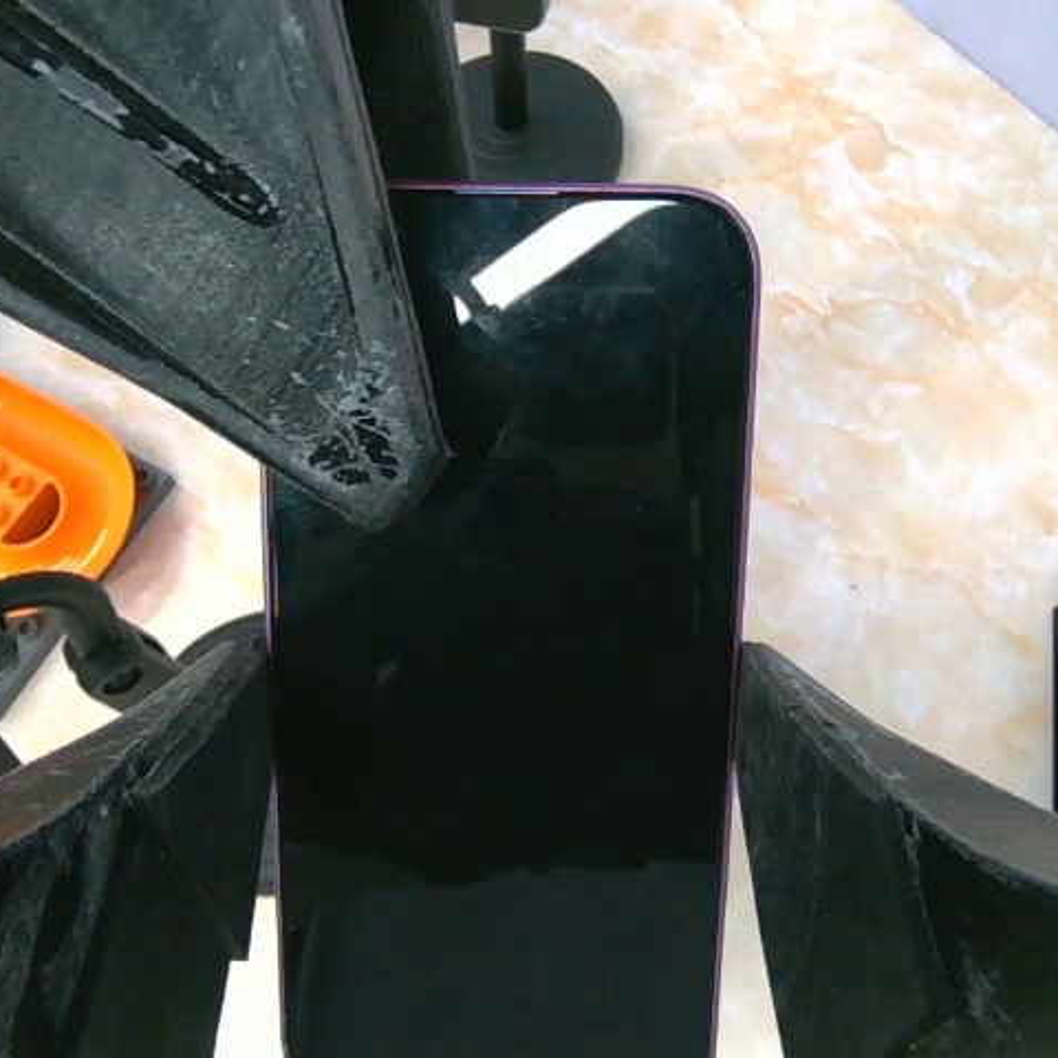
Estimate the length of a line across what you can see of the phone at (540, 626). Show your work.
True size ≈ 6.8 cm
Opposite edges: (269, 612), (736, 637)
Size in the image = √((736 − 269)² + (637 − 612)²) = 468 px
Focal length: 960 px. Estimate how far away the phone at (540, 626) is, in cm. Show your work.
Depth = focal length × true size ÷ size in the image = 960 × 6.8 ÷ 468 = 13.9 cm
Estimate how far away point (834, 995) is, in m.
0.10
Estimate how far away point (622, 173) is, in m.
0.48
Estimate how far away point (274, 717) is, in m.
0.14
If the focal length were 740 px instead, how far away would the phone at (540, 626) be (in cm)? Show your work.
Depth = focal length × true size ÷ size in the image = 740 × 6.8 ÷ 468 = 10.8 cm
